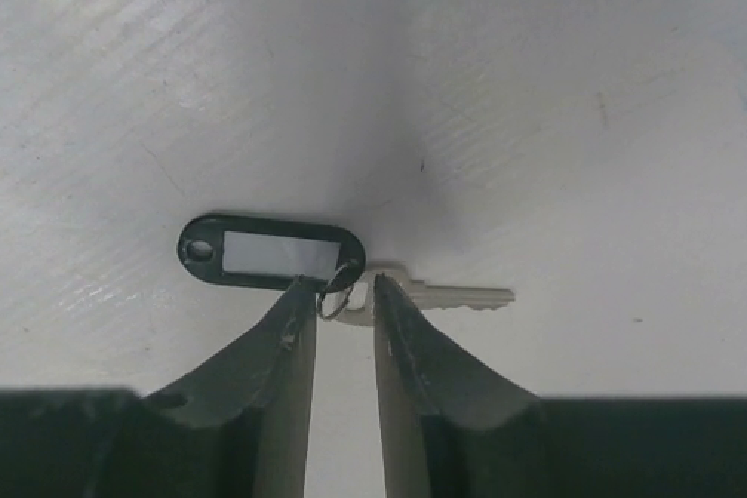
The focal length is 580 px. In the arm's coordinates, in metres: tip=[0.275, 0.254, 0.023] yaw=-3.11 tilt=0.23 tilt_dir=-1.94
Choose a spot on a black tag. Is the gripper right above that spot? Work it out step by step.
Black tag: pixel (270, 254)
Going straight down, the gripper lands at: (340, 266)
Error right in the image ≈ -0.018 m
Error up in the image ≈ 0.004 m
Image right, in the arm's axes = (cos(yaw), sin(yaw)) = (cos(-3.11), sin(-3.11)) = (-1.000, -0.032)
Image up, in the arm's axes = (-sin(yaw), cos(yaw)) = (0.032, -1.000)
Move = error right · image right + error up · image up = -0.018 · (-1.000, -0.032) + 0.004 · (0.032, -1.000) = (0.018, -0.003) m
Target = tip + move = (0.275, 0.254) + (0.018, -0.003) = (0.293, 0.251) m
Distance to move = √(0.018² + (-0.003)²) = 0.018 m
Lined up (within 0.02 m)? 0.018 < 0.02, so yes
